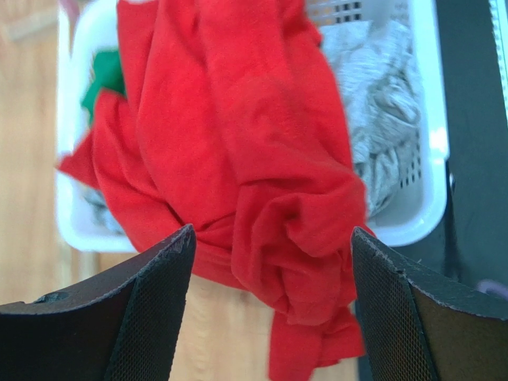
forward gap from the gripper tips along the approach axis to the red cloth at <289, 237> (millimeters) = 32
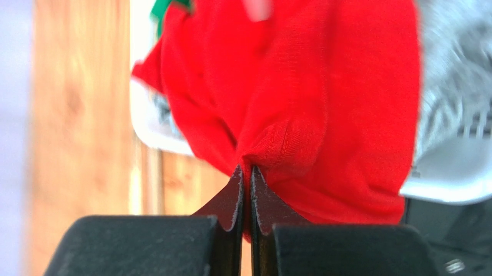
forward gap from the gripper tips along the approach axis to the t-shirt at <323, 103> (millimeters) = 35
